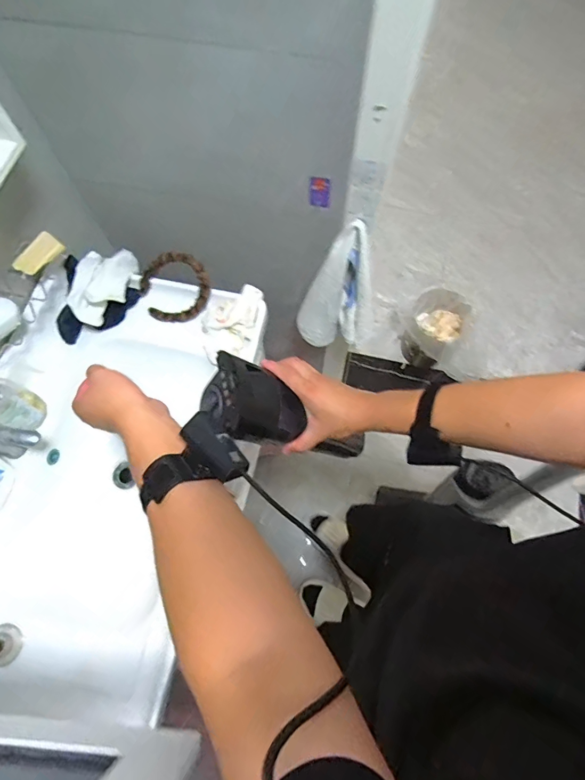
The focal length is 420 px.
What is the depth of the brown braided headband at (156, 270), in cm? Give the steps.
Endpoints: (139, 287), (210, 287)
Actual size ≈ 15.0 cm
Size in the image = 210 - 139 = 71 px
Distance = focal length · actual size / size in the image = 420 · 15.0 / 71 = 88.7 cm
